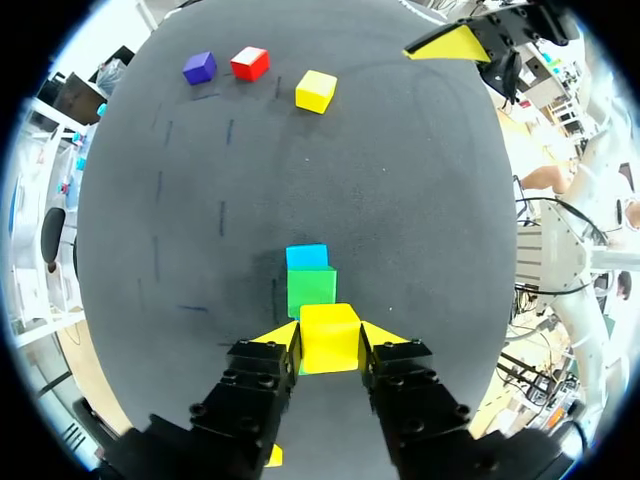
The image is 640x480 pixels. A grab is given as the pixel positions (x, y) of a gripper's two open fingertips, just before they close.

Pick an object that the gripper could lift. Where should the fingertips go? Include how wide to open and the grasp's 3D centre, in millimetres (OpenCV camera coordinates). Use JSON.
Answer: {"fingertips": [[291, 90], [340, 105]], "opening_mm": 53, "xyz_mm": [-14, -149, 175]}

